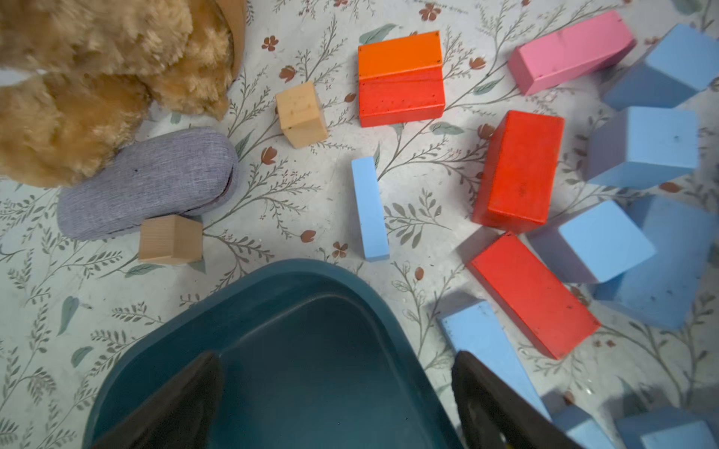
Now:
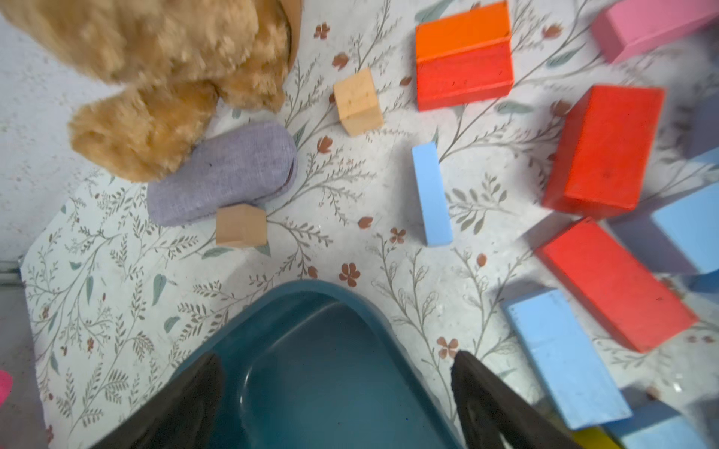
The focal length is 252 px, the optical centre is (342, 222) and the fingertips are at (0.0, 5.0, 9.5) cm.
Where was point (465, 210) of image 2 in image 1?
[404, 224]
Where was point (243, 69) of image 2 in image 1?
[176, 69]
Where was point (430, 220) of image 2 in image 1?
[367, 233]
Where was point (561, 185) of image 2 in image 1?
[486, 200]
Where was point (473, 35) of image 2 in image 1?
[410, 59]
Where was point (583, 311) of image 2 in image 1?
[509, 321]
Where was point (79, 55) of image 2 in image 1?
out of view
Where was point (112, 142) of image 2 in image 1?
[2, 138]
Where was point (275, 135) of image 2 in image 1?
[211, 142]
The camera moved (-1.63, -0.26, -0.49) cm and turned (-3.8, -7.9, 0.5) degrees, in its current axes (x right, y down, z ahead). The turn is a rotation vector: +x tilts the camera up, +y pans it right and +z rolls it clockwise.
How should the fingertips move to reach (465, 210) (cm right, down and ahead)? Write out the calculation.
Same point in image 1: (404, 224)
Lens distortion: small
Corrected for the turn = (404, 224) rotated by (3.8, 7.9, -0.5) degrees = (442, 206)
Shift in x = 442 - 465 = -23 px
Pixels from centre = 442 - 342 = 100 px
Depth = (focal length * move right - pixels from centre * move ahead) / shift = (252 * (-1.63) - 100 * (-0.49)) / (-23) = (-410.76 - (-49)) / (-23) = -361.76 / (-23) = 15.7 cm
Right of the camera = (x - centre x) * depth / focal length = (465 - 342) * 15.7 / 252 = 7.7 cm
Down from the camera = (y - centre y) * depth / focal length = (210 - 222) * 15.7 / 252 = -0.7 cm
Offset = (right, down, depth) - fingertips = (7.7, -0.7, 15.7) - (0.0, 5.0, 9.5) = (7.7, -5.7, 6.2) cm
Between the fingers? no
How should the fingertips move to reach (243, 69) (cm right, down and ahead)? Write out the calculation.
Same point in image 1: (176, 69)
Lens distortion: small
Corrected for the turn = (176, 69) rotated by (3.8, 7.9, -0.5) degrees = (215, 60)
Shift in x = 215 - 243 = -28 px
Pixels from centre = 215 - 342 = -127 px
Depth = (focal length * move right - pixels from centre * move ahead) / shift = (252 * (-1.63) - (-127) * (-0.49)) / (-28) = (-410.76 - 62.23) / (-28) = -472.99 / (-28) = 16.9 cm
Right of the camera: about -6.6 cm
Down from the camera: about -9.6 cm
Offset = (right, down, depth) - fingertips = (-6.6, -9.6, 16.9) - (0.0, 5.0, 9.5) = (-6.6, -14.6, 7.4) cm
Between the fingers? no
